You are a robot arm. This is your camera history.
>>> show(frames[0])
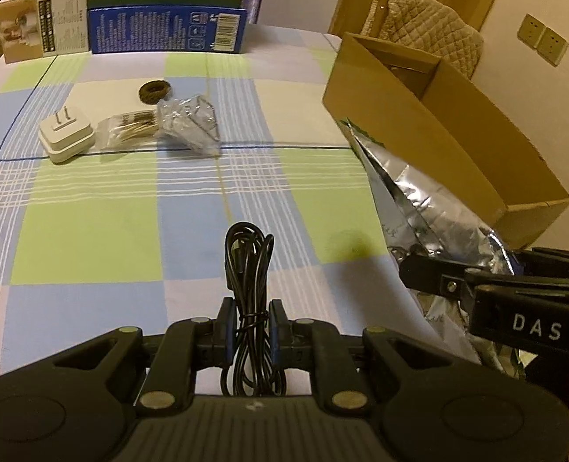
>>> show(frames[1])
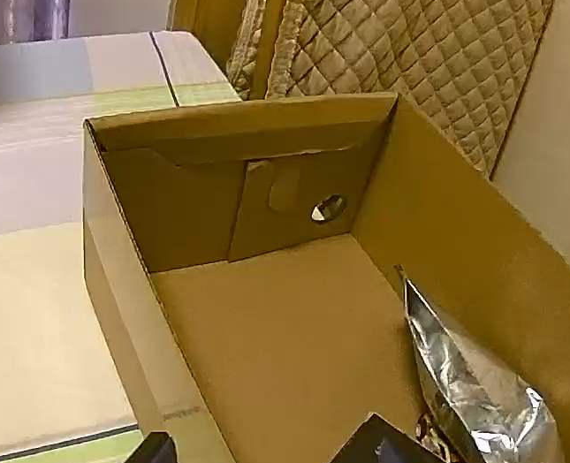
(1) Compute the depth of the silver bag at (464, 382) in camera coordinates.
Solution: 34.9 cm.
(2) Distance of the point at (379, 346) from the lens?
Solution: 43.6 cm.
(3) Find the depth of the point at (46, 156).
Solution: 50.9 cm.
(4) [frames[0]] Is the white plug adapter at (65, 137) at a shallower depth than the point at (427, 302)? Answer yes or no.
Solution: No.
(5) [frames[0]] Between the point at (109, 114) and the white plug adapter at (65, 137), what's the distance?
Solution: 9.1 cm.
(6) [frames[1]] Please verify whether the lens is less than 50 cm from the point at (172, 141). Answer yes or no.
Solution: Yes.
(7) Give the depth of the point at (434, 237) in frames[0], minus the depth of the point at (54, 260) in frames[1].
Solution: -26.7 cm.
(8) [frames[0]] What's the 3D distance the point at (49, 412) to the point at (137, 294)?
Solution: 21.9 cm.
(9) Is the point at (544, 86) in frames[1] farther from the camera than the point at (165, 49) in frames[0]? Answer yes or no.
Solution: Yes.
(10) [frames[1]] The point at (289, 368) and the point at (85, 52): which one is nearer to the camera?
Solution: The point at (289, 368).
